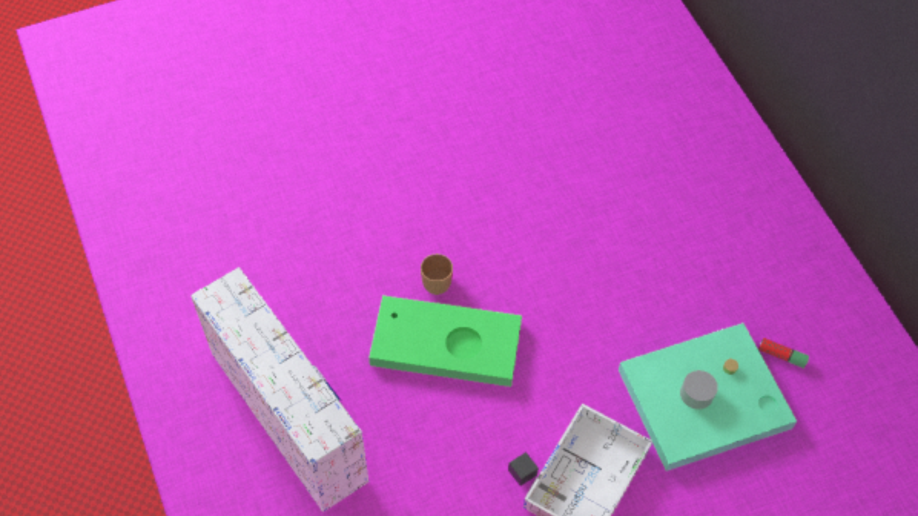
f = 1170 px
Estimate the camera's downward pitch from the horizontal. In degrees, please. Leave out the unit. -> 58
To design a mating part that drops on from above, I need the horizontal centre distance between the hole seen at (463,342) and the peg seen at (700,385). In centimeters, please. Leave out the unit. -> 24
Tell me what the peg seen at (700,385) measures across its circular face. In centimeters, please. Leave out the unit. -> 3
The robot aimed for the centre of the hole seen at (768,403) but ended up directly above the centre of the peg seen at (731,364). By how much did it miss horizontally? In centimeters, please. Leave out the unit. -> 5
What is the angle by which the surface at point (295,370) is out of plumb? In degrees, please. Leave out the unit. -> 90
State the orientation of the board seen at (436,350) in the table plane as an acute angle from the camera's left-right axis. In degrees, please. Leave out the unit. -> 9
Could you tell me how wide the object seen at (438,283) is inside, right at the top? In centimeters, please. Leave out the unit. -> 3
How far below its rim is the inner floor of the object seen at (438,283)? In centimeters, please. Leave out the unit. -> 3
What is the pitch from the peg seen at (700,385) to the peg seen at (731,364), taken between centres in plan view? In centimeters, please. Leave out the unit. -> 5
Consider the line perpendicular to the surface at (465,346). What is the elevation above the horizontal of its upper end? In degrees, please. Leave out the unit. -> 90
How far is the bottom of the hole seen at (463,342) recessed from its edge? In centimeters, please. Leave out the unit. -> 1
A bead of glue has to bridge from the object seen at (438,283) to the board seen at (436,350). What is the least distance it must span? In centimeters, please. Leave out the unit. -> 2
